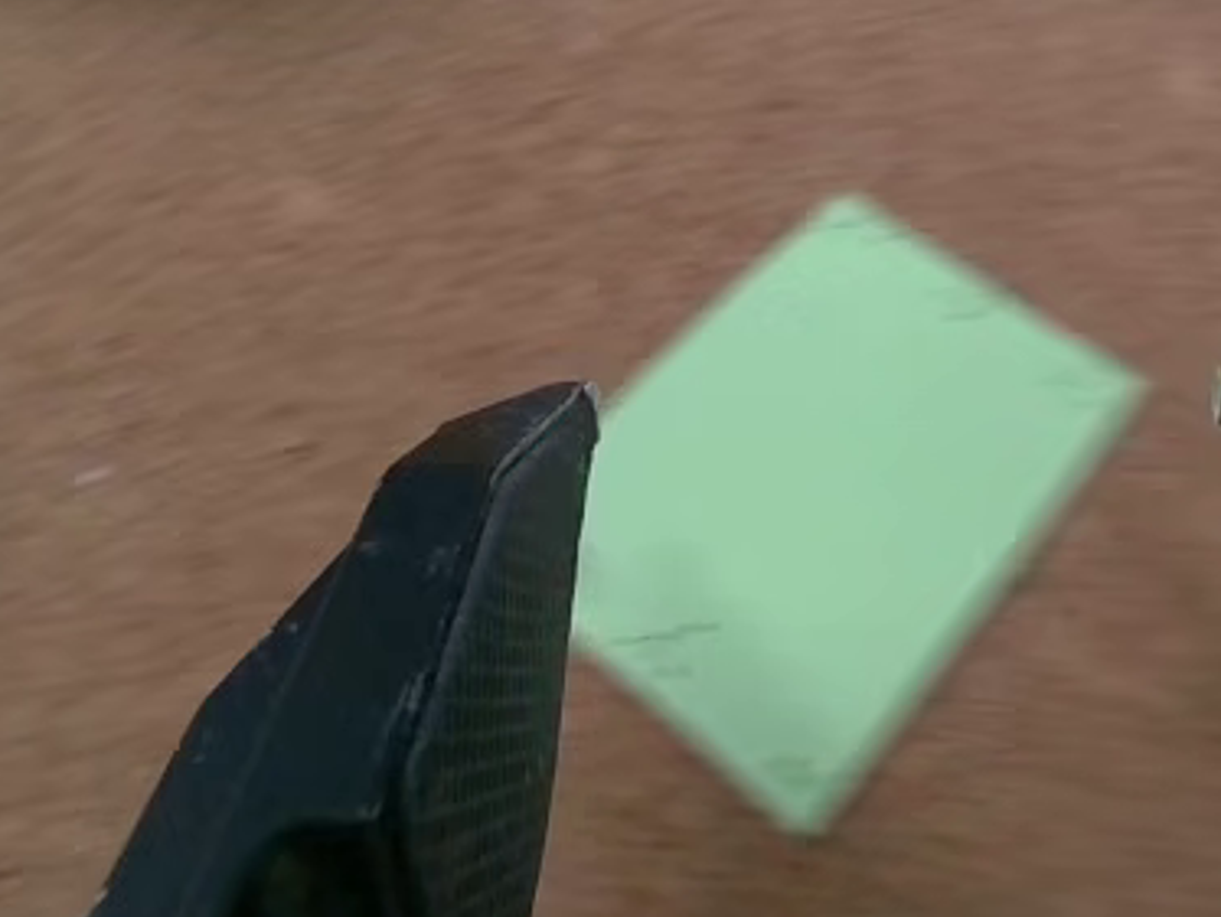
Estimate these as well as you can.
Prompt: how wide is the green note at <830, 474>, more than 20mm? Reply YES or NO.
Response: YES

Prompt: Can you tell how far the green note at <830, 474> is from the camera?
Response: 16.6cm

